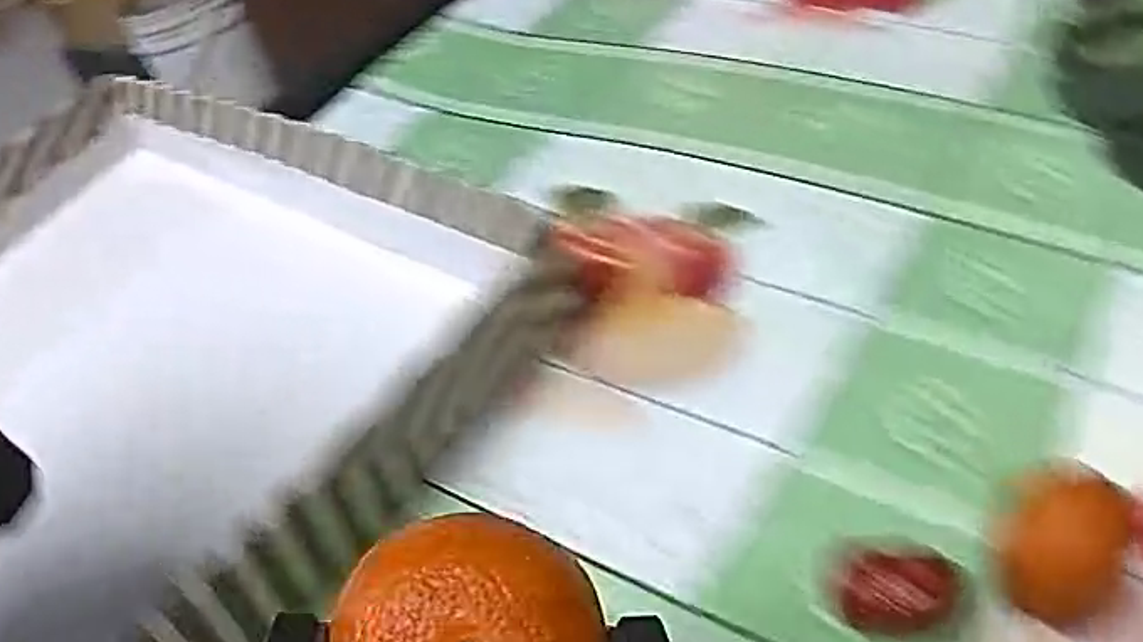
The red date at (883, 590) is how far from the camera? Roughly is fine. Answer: I'd estimate 188 millimetres.
